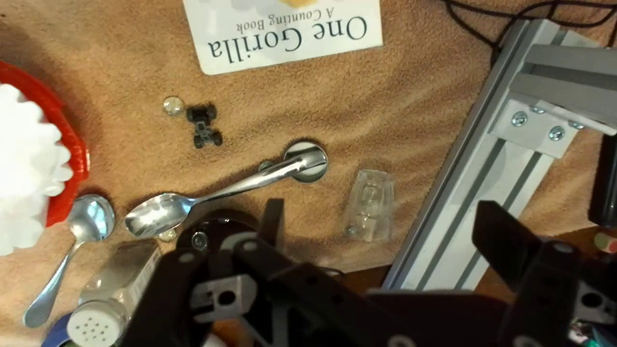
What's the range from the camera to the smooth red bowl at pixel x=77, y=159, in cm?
It's roughly 28.3 cm from the lens.
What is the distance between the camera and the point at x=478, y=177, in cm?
Somewhere near 33.1 cm.
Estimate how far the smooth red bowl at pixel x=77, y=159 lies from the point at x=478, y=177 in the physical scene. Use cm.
About 34.7 cm apart.
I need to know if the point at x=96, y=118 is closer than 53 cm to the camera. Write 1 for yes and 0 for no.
1
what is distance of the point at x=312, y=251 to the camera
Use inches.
Close to 15.4 in.
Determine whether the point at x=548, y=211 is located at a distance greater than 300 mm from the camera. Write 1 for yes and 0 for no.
1
